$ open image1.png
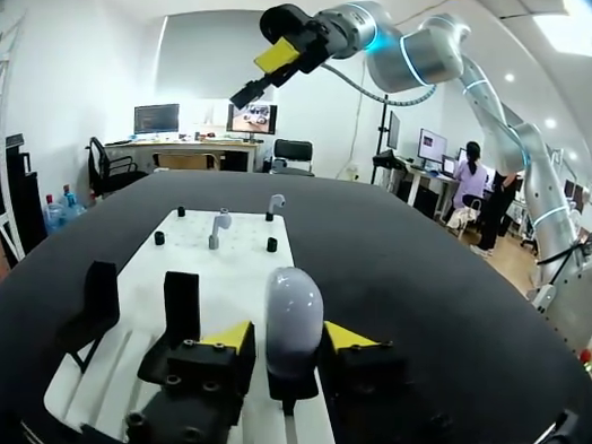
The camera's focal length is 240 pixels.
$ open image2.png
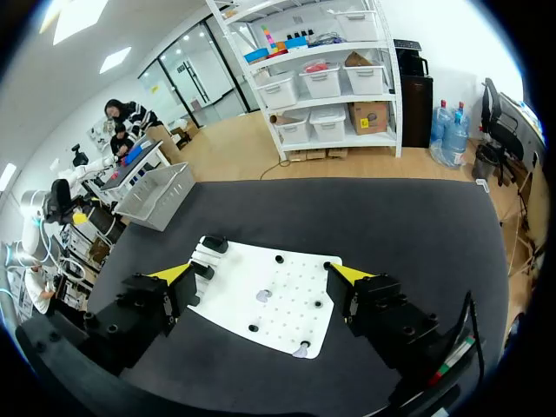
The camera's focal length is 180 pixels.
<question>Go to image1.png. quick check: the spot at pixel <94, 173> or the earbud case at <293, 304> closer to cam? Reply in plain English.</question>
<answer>That would be the earbud case at <293, 304>.</answer>
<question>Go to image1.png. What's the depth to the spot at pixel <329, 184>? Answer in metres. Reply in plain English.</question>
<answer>Looks like 0.62 meters.</answer>
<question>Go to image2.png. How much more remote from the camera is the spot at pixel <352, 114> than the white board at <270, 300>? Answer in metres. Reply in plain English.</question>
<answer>1.15 meters, approximately.</answer>
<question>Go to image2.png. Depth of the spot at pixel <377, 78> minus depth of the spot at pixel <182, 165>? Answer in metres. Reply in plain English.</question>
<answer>Approximately 0.31 meters.</answer>
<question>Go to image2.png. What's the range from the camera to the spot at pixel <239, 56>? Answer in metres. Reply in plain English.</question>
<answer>Its depth is about 1.12 meters.</answer>
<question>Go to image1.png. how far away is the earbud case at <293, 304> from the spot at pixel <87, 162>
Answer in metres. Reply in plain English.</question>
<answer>approx 2.60 meters</answer>
